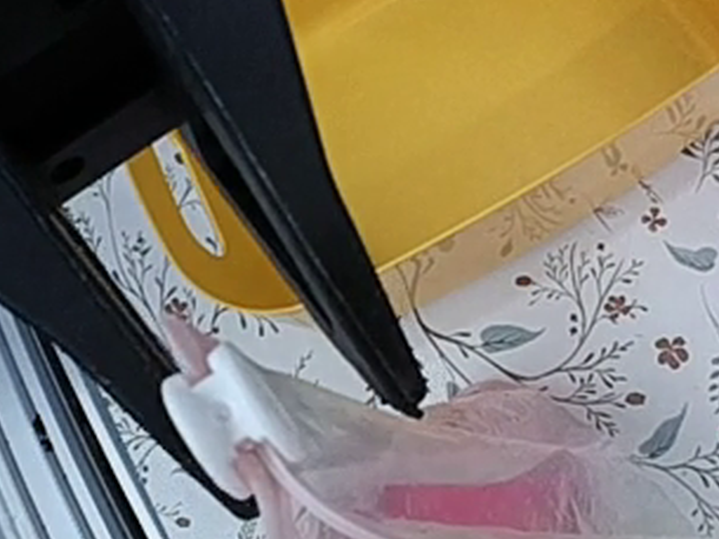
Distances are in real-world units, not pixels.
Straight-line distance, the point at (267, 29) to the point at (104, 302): 1.7 inches.
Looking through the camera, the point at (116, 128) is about 5.0 inches away.
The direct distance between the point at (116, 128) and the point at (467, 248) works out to 8.9 inches.
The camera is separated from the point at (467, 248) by 13.2 inches.
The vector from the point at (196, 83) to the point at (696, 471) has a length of 13.4 inches.
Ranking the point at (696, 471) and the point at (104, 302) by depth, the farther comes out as the point at (696, 471).
